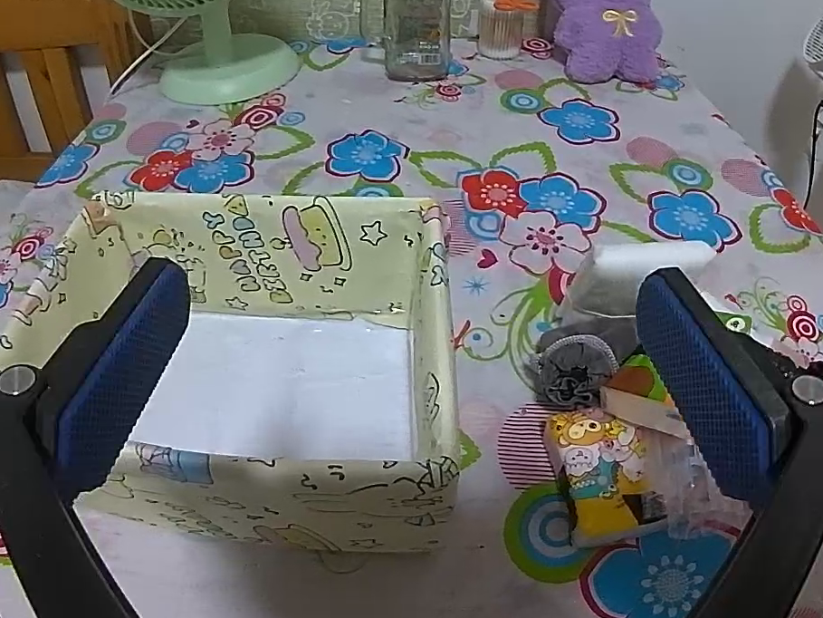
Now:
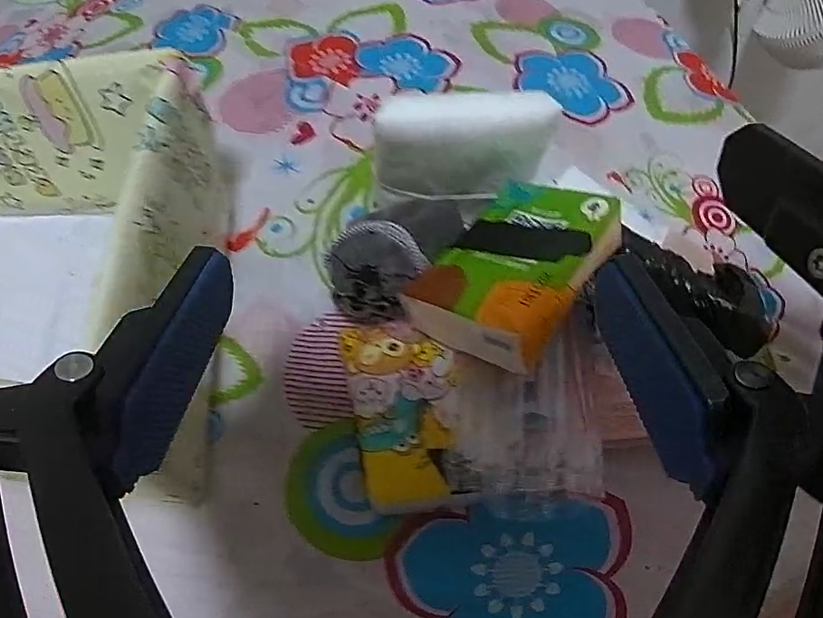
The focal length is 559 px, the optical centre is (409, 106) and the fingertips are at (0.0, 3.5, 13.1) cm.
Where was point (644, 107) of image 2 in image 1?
[749, 240]
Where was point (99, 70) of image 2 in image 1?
[358, 209]
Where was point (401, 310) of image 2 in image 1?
[599, 399]
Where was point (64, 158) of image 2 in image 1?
[309, 274]
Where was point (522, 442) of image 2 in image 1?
[692, 484]
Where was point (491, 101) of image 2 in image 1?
[667, 247]
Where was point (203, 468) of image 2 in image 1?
[441, 522]
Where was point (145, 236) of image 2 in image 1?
[455, 351]
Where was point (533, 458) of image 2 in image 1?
[700, 492]
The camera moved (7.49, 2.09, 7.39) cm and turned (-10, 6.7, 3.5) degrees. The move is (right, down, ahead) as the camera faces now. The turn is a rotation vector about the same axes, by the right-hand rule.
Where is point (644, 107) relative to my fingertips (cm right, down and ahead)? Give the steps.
Same point in image 1: (749, 240)
Lens distortion: too large to triangulate
Depth by eye: about 34.2 cm
Right of the camera: about 15.3 cm
Down from the camera: about 0.1 cm
Offset = (right, down, depth) - fingertips = (15.3, 0.1, 34.2) - (0.0, 3.5, 13.1) = (15.3, -3.4, 21.1) cm
If I closed now, would that point be between the fingertips? no
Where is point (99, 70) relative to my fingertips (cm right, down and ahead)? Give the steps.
Same point in image 1: (358, 209)
Lens distortion: too large to triangulate
Depth by eye: about 20.9 cm
Right of the camera: about -13.1 cm
Down from the camera: about -1.5 cm
Offset = (right, down, depth) - fingertips = (-13.1, -1.5, 20.9) - (0.0, 3.5, 13.1) = (-13.1, -5.0, 7.8) cm
If I closed now, would that point be between the fingertips? no
